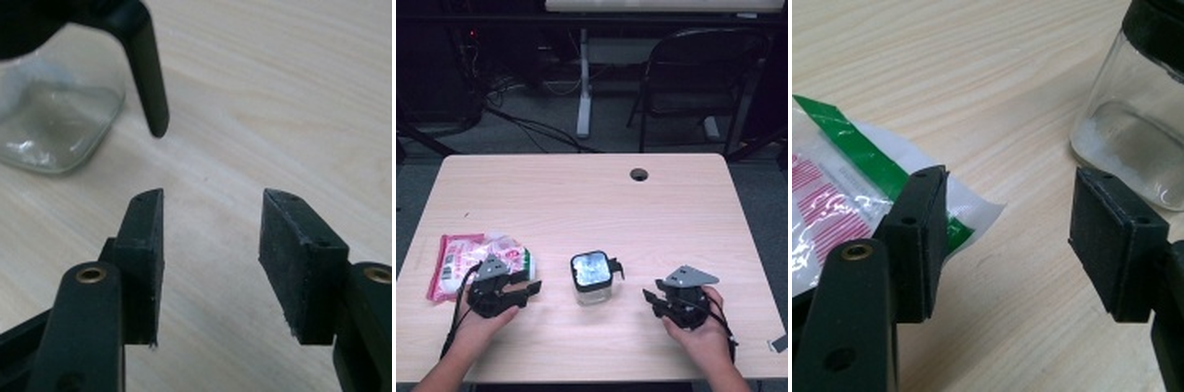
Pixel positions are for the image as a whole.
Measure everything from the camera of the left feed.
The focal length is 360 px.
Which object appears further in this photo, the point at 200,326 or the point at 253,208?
the point at 253,208

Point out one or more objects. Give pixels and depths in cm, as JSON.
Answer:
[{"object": "jar", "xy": [41, 107], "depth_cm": 19.3}]

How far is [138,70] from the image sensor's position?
12.9 centimetres

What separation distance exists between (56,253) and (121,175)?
1.87 inches

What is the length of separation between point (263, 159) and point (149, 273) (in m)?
0.120

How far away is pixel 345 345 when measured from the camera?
0.233ft

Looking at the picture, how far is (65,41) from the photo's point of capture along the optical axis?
227 millimetres

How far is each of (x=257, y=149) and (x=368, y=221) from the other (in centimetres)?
6.1

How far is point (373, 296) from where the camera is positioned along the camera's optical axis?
2.49 inches

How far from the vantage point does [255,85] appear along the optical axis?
20.9cm

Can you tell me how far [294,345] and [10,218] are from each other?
0.129 m

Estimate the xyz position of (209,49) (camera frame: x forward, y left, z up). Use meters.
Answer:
(0.226, -0.009, 0.093)

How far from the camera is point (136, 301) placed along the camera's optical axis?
0.074 m

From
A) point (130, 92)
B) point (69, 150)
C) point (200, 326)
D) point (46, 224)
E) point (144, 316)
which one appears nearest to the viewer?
point (144, 316)

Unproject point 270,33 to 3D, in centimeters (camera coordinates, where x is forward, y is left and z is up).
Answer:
(23.9, -4.9, 10.9)

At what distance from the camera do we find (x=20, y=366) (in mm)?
61

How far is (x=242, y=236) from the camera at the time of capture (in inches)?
6.10

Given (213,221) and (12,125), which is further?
(12,125)
